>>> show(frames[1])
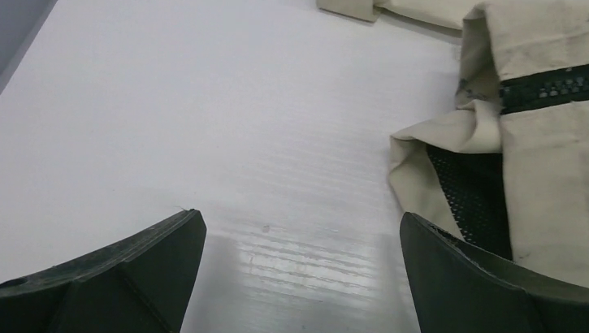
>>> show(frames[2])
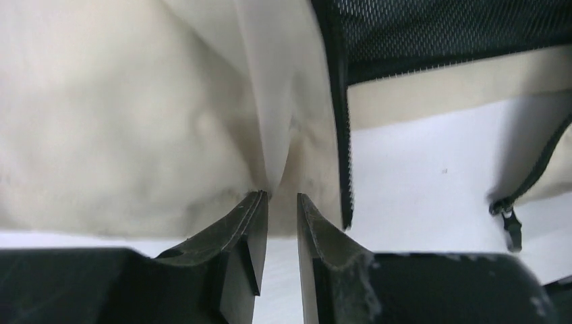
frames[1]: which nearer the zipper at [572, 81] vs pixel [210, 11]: zipper at [572, 81]
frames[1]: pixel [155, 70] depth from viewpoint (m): 0.22
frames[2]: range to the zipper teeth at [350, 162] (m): 0.17
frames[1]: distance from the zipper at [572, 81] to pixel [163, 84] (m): 0.20
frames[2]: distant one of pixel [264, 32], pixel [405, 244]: pixel [405, 244]
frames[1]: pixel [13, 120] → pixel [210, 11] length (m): 0.14
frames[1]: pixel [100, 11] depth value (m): 0.25
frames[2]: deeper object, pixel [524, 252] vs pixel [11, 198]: pixel [524, 252]
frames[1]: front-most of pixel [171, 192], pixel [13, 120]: pixel [171, 192]
